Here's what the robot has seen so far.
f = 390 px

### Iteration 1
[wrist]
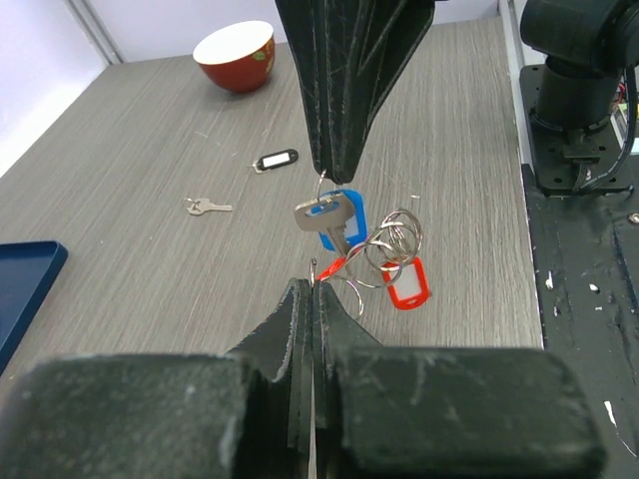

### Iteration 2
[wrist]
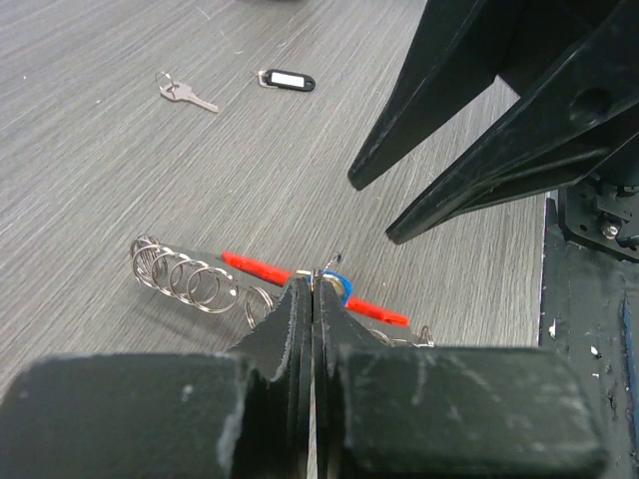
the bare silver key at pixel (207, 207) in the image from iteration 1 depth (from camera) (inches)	16.8
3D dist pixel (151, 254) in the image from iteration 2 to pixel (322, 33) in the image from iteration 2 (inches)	13.0

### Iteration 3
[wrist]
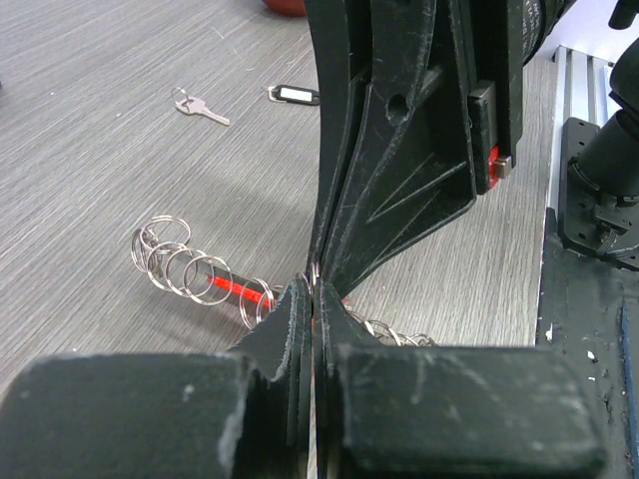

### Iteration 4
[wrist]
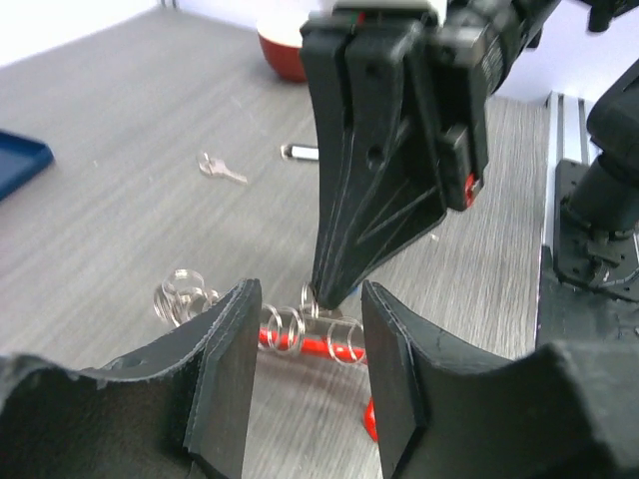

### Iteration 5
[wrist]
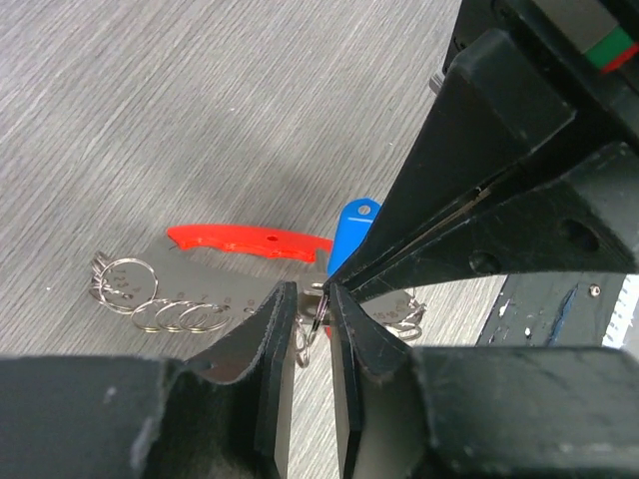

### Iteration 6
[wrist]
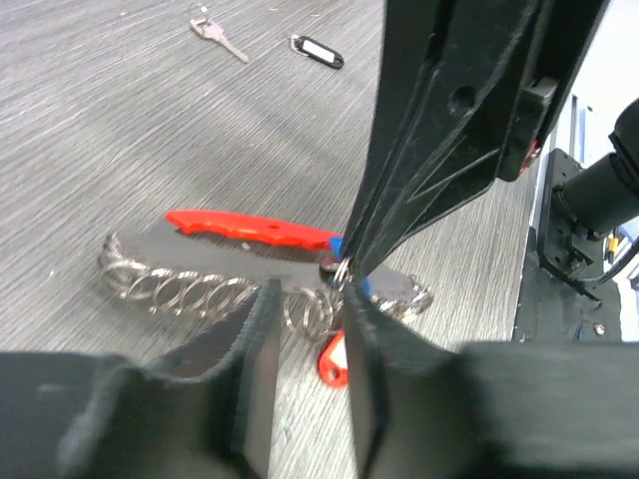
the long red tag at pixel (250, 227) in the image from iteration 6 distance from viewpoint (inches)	8.4
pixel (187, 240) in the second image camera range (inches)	9.8
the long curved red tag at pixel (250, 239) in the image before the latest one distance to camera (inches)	9.0
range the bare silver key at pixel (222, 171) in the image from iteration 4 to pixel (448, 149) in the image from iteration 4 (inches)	11.1
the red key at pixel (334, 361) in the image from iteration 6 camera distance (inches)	8.2
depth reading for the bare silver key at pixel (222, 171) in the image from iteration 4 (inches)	15.7
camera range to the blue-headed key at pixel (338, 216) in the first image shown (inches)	6.1
